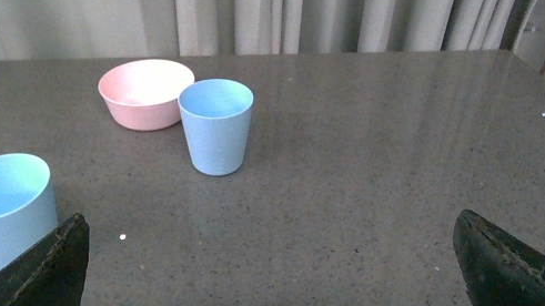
<question>left or right of the jaws: the cup at (0, 200)</question>
<answer>Left</answer>
